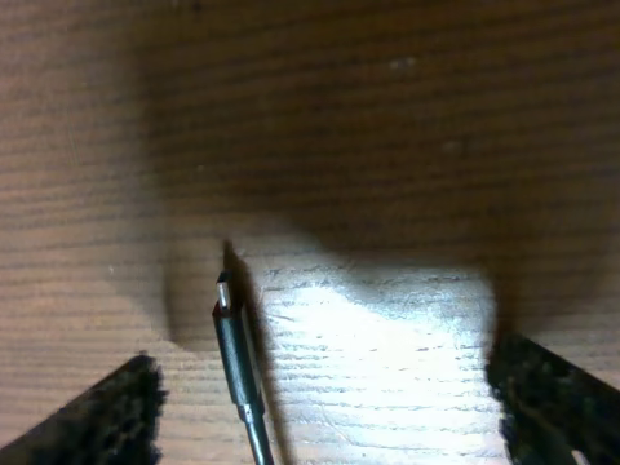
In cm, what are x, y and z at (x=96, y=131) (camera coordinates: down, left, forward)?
(-2.1, 4.5, 8.8)

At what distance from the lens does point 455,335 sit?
0.313 ft

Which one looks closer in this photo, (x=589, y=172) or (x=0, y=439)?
(x=589, y=172)

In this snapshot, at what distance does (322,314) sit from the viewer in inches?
3.86

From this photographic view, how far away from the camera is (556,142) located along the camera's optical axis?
7.6 centimetres

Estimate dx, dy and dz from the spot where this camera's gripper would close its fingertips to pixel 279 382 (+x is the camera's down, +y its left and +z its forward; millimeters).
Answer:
(4, 8, 14)

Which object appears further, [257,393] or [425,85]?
[257,393]

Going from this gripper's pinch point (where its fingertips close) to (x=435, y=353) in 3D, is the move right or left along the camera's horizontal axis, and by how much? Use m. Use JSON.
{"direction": "right", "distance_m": 0.029}

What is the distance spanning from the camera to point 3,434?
134 mm

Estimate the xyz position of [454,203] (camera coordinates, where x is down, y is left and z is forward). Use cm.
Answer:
(-0.6, -2.9, 8.3)

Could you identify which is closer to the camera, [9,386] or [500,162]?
[500,162]

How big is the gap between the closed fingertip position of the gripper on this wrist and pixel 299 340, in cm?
1.1

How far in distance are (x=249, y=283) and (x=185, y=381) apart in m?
0.04

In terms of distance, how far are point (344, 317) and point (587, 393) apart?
4.8 cm

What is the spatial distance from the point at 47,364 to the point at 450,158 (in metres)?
0.12

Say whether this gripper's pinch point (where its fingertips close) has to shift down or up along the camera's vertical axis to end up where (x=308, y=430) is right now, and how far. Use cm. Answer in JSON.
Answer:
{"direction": "down", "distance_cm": 1.9}

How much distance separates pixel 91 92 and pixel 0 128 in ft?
0.08

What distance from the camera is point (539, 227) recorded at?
8.3 cm

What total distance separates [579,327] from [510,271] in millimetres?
21

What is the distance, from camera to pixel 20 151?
92 millimetres

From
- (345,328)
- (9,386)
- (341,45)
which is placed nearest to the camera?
(341,45)

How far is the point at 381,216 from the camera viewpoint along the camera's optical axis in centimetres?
8.7

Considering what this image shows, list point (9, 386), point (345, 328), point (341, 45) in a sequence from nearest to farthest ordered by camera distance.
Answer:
1. point (341, 45)
2. point (345, 328)
3. point (9, 386)

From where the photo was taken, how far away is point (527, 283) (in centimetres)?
8.8

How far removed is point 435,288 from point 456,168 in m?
0.03

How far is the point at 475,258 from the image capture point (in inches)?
3.44

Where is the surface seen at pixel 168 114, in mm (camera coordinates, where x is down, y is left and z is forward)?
(-24, 29, 84)
